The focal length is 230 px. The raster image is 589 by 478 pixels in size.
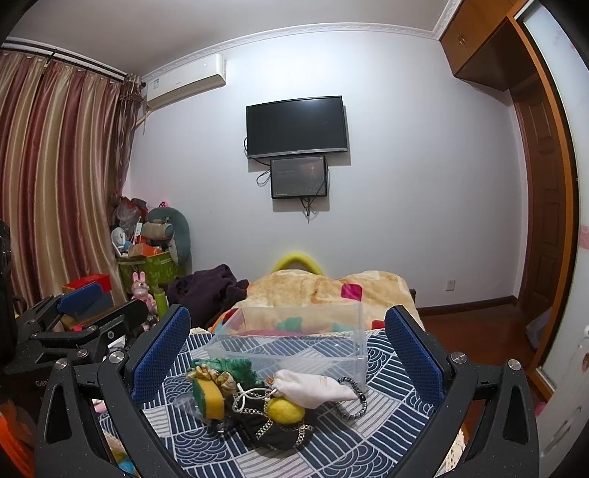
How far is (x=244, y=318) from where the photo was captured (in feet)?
1.553

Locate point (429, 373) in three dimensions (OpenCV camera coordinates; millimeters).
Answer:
(55, 53, 70)

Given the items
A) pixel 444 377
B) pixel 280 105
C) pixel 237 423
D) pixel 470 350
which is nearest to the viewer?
pixel 444 377

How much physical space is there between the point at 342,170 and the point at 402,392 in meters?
1.524

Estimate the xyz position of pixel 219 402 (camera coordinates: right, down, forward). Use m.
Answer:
(-0.092, 0.204, 0.228)

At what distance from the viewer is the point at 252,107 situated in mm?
1548

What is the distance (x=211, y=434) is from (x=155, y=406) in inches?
4.72

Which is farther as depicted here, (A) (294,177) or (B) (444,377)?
(A) (294,177)

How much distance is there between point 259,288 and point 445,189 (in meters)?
1.513

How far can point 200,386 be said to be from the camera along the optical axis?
0.810 ft

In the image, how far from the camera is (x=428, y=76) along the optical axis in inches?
52.61

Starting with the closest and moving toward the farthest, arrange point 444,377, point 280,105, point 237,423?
point 444,377 < point 237,423 < point 280,105

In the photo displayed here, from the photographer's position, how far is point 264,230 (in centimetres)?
174.6

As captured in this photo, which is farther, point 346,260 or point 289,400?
point 346,260

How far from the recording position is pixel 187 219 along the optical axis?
6.014 ft

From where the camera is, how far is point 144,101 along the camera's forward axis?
1740 millimetres

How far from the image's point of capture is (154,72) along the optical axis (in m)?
1.642

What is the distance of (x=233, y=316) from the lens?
0.435 m

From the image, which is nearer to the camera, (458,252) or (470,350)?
(470,350)

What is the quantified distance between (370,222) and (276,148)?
84.9 cm

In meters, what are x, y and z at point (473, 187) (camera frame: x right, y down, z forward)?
(1.437, -0.421, 1.426)

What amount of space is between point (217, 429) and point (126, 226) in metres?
2.049

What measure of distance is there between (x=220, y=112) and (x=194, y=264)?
132.2 centimetres
